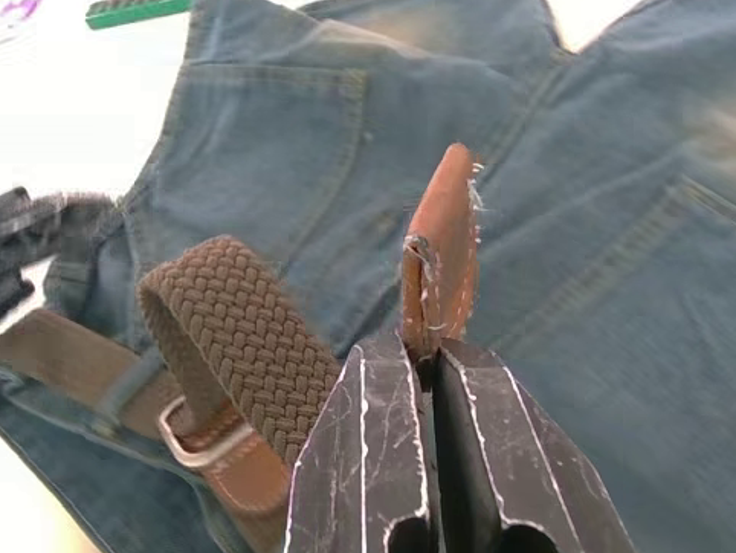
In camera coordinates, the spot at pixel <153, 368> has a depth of 253 millimetres.
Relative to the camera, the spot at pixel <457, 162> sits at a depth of 116 millimetres.
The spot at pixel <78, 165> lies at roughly 449 millimetres from the camera.
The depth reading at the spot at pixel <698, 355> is 215 millimetres.
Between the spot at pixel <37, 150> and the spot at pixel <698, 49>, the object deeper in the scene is the spot at pixel <37, 150>.
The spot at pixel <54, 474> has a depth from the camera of 255 millimetres.
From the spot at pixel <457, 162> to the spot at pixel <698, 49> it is 277 millimetres.
